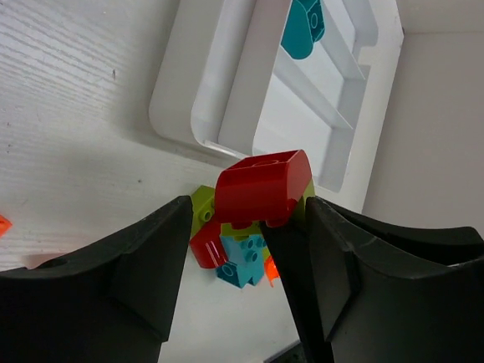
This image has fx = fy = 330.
(1) If the camera faces along -z, as in OpenGL, which would have the larger z coordinate, the red lego at (262, 187) or the yellow-green lego at (203, 196)?
Solution: the red lego
(2) Suppose we store range-from-camera for the red lego at (262, 187) and the yellow-green lego at (203, 196). Which gets the maximum of the two ranges, the yellow-green lego at (203, 196) or the red lego at (262, 187)?
Solution: the yellow-green lego
